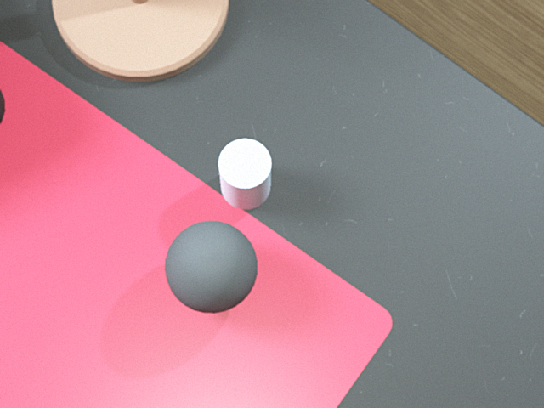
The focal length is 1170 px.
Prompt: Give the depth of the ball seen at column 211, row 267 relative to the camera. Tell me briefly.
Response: Looks like 684 millimetres.

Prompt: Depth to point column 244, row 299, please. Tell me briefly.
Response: 710 millimetres, roughly.

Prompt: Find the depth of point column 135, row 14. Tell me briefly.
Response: Roughly 781 millimetres from the viewpoint.

